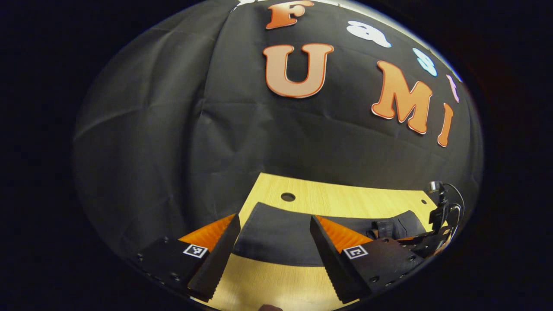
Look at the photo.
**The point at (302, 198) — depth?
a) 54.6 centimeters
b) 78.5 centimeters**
a) 54.6 centimeters

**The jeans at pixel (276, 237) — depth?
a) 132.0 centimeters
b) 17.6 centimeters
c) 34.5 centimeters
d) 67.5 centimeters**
c) 34.5 centimeters

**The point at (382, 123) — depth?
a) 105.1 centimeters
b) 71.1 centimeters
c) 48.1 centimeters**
c) 48.1 centimeters

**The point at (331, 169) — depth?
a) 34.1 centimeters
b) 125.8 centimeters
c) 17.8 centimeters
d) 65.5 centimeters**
d) 65.5 centimeters

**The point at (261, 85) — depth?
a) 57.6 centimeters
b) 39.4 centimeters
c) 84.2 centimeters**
a) 57.6 centimeters

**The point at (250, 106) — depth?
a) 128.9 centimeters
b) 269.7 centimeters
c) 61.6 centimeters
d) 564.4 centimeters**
c) 61.6 centimeters

